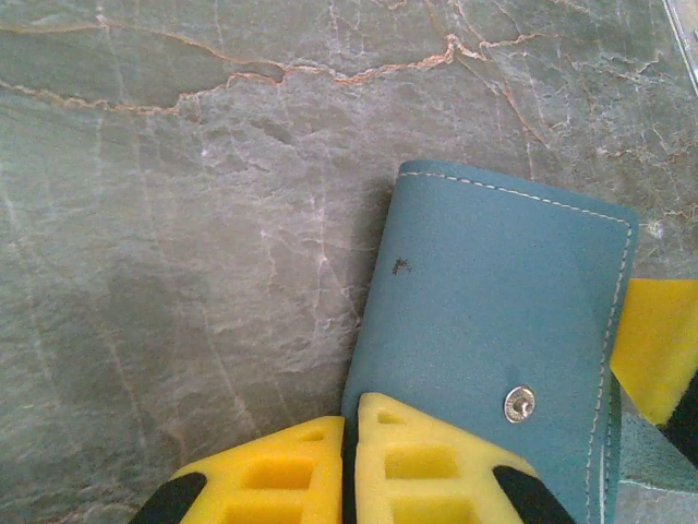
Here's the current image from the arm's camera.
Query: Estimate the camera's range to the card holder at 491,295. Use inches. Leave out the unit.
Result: 3.9
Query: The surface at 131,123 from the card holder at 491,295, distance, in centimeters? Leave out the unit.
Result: 8.5
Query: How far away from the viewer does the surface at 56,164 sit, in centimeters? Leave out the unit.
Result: 7.8
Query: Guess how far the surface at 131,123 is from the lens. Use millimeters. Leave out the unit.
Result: 84
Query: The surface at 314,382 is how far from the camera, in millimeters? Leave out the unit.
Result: 95
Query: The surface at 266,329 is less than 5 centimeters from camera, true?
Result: no
